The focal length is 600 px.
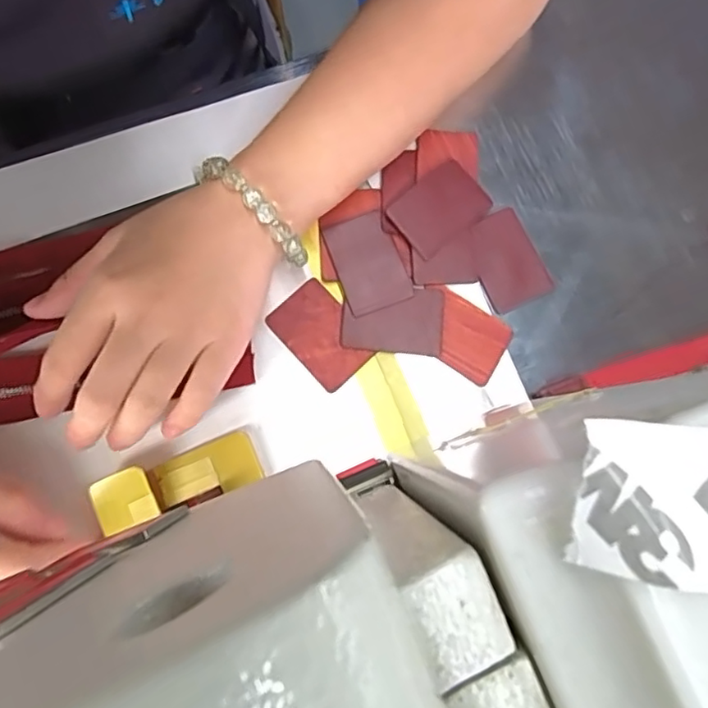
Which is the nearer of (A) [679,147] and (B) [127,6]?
(B) [127,6]

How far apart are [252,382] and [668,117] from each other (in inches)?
11.34

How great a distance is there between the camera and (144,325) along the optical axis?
0.252m

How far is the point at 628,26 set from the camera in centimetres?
35.0

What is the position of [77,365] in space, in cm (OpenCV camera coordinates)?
(-11.7, 0.3, 25.8)

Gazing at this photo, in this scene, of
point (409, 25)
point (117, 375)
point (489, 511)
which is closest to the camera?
point (489, 511)

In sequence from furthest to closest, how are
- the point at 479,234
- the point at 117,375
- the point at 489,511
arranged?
the point at 479,234 > the point at 117,375 > the point at 489,511

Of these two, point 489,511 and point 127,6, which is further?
point 127,6

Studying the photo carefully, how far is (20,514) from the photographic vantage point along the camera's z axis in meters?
0.260

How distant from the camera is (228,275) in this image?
0.895 ft

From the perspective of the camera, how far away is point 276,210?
10.93 inches

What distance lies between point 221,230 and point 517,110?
0.193 m

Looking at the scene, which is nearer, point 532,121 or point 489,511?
point 489,511

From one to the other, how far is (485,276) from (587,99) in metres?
0.129

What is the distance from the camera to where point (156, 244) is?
0.864ft

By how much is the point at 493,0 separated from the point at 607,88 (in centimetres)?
10.8

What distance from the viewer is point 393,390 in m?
0.315

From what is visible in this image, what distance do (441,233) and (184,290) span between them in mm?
141

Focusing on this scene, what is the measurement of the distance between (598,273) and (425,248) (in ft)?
0.318

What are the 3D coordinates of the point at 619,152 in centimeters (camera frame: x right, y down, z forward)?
(15.5, -11.8, 34.0)

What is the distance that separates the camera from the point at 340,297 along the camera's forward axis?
316 mm

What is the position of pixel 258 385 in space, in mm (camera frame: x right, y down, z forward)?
(-48, 14, 310)

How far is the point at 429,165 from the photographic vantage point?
1.068 ft
